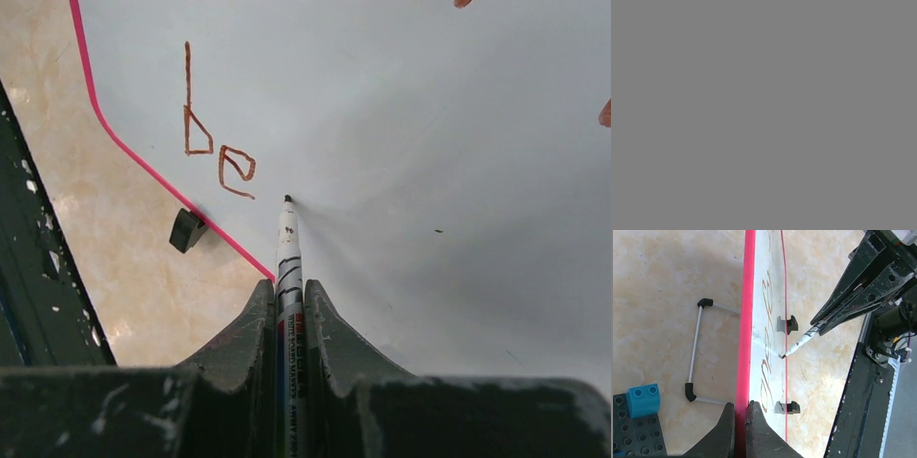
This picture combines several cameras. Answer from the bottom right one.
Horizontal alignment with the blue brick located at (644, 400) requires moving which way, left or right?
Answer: left
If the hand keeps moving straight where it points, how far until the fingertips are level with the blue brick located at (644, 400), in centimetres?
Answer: ~8.9 centimetres
